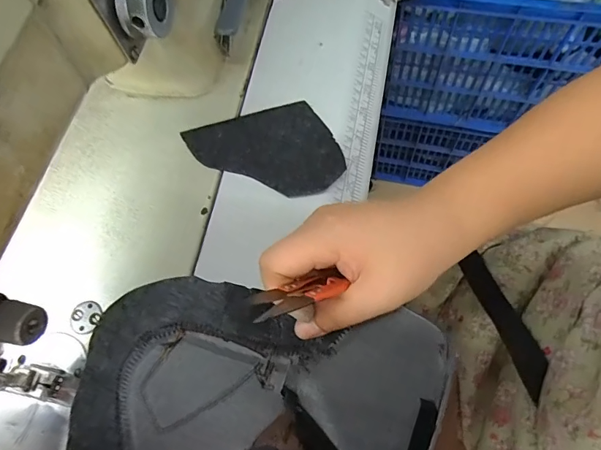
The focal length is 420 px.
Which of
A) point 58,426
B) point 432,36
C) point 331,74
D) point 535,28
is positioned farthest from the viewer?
point 432,36

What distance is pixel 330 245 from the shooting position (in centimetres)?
23.3

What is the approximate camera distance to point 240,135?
0.372 meters

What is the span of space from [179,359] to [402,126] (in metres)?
0.757

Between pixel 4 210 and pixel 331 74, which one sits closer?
pixel 4 210

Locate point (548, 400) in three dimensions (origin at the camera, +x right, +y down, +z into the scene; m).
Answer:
(0.175, 0.124, 0.298)

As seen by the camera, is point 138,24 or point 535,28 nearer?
point 138,24

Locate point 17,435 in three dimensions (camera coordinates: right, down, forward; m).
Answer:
(-0.199, 0.148, 0.299)

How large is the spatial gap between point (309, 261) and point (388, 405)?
0.102m

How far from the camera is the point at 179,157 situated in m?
0.372

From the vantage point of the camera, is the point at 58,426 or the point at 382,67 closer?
the point at 58,426

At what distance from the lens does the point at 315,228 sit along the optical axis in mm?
237

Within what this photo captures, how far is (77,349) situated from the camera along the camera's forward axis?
12.63 inches

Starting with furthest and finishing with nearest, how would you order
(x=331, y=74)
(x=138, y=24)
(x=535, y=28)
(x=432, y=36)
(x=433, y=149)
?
(x=433, y=149) > (x=432, y=36) > (x=535, y=28) > (x=331, y=74) > (x=138, y=24)

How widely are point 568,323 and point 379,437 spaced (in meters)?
0.209

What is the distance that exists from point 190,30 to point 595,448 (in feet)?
1.287

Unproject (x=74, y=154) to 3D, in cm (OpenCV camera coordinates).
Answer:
(-20.4, -6.4, 38.3)

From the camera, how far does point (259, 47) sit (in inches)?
16.19

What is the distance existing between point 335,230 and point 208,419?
5.20 inches

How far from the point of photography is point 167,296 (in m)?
0.250

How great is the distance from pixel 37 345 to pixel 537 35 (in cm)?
72.4

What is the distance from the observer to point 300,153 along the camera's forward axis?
36.1cm

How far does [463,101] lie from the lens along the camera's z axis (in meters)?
0.811
